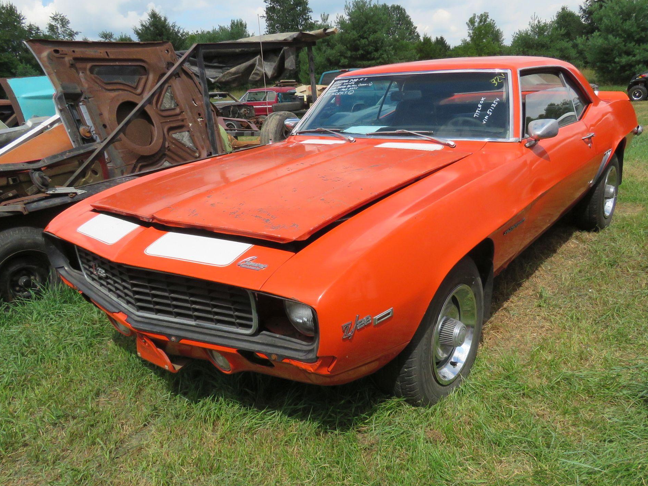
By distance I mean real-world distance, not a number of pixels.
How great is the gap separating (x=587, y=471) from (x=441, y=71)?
240cm

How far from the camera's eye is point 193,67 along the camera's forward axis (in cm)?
621

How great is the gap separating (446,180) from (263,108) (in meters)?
14.4

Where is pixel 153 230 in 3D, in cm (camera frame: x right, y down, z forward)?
(-72, -5, 216)

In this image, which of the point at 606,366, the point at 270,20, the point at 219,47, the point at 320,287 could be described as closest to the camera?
the point at 320,287

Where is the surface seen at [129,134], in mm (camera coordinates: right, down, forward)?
(-1778, -998, 4711)

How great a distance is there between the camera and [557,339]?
109 inches

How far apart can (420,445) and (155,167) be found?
11.5 ft

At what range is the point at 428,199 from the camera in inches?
84.4

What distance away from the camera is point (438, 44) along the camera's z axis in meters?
47.2

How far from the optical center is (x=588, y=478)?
1.83m

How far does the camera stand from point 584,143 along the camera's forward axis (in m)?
3.51

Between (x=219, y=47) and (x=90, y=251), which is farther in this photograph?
(x=219, y=47)

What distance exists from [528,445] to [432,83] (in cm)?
220

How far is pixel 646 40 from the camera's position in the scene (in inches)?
794

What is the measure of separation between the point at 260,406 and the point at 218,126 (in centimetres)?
434

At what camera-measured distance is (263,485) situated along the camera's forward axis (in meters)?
1.99

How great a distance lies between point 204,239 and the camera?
2.00 m

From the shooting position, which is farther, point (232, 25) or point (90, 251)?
point (232, 25)

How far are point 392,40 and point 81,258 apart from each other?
39.2 metres

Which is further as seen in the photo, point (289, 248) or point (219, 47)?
point (219, 47)

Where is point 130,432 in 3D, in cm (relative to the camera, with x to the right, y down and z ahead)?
(-88, 86, 236)

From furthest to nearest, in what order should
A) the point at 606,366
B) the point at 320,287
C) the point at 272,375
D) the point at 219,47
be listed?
the point at 219,47
the point at 606,366
the point at 272,375
the point at 320,287
